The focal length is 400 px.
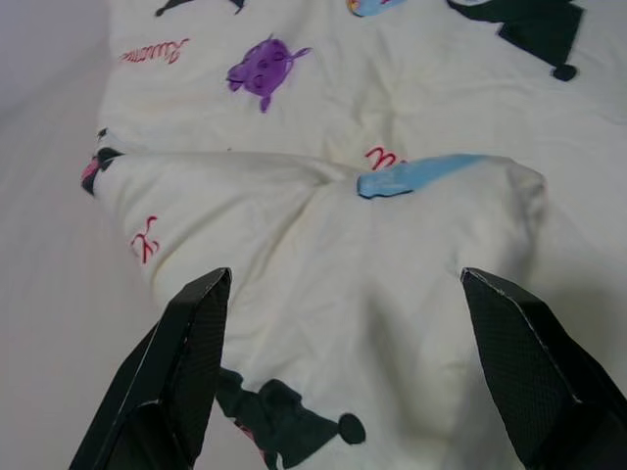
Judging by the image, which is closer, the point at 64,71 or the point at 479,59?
the point at 479,59

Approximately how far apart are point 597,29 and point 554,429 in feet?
1.183

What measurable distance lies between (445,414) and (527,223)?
0.317ft

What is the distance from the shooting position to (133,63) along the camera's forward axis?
62.8 cm

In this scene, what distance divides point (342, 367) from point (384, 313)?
0.135 feet

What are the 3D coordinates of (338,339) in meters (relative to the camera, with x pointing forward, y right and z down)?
(0.228, 0.015, 0.063)

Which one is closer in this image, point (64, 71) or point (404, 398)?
point (404, 398)

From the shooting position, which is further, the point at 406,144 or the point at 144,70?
the point at 144,70

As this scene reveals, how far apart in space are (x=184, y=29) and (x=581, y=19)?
1.698ft

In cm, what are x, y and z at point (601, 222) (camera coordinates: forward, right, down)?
(25.6, 18.8, -0.5)

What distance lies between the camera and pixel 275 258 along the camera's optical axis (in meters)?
0.277

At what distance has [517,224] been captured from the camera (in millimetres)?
186

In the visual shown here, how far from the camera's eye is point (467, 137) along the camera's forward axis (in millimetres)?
325

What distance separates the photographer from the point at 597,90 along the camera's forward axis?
29.3 cm

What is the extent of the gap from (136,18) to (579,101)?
0.691 meters

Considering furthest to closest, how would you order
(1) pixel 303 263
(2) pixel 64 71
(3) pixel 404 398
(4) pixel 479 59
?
(2) pixel 64 71 > (4) pixel 479 59 > (1) pixel 303 263 > (3) pixel 404 398

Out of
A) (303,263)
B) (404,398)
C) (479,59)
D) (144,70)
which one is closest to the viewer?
(404,398)

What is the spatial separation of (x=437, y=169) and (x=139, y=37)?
2.062ft

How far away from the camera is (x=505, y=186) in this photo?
0.651 ft

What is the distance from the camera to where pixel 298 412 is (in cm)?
24.1

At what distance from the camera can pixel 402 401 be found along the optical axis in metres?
0.194

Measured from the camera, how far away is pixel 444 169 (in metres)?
0.223

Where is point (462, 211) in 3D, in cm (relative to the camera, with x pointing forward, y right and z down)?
(19.9, 7.6, -0.9)
